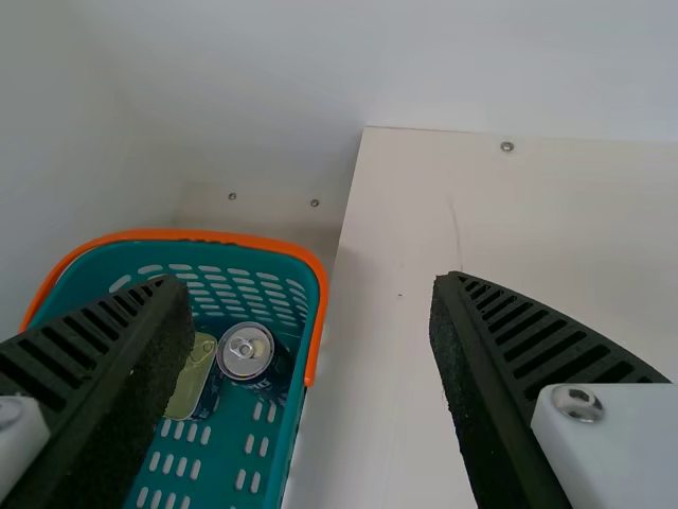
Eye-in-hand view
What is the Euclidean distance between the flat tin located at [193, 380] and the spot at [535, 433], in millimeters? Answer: 468 mm.
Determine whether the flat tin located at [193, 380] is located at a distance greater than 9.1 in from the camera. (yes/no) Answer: Yes.
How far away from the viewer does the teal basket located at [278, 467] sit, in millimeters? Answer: 288 mm.
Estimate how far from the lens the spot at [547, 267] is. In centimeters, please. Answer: 39.8 cm.
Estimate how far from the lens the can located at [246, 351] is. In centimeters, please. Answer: 37.9 cm.
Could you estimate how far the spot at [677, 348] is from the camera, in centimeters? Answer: 34.7 cm.
